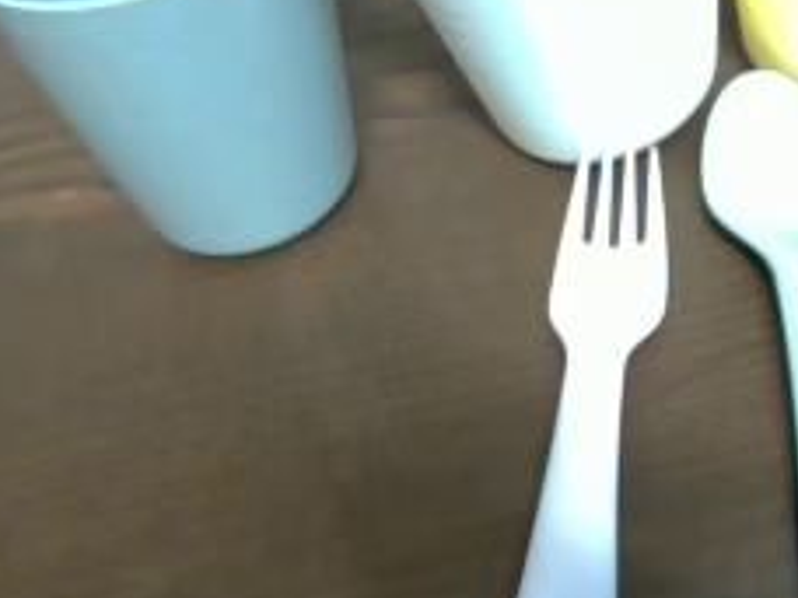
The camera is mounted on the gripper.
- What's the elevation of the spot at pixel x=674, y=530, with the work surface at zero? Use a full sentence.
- Relative to the work surface, the height of the spot at pixel x=674, y=530 is 0.0 inches.
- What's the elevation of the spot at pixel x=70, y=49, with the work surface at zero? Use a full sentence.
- Relative to the work surface, the height of the spot at pixel x=70, y=49 is 2.8 inches.
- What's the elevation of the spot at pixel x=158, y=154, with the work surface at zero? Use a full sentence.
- Measured up from the work surface, the spot at pixel x=158, y=154 is at 1.6 inches.
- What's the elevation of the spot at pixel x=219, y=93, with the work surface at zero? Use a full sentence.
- The spot at pixel x=219, y=93 is 2.1 inches above the work surface.
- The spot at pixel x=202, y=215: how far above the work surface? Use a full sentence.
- Relative to the work surface, the height of the spot at pixel x=202, y=215 is 0.7 inches.
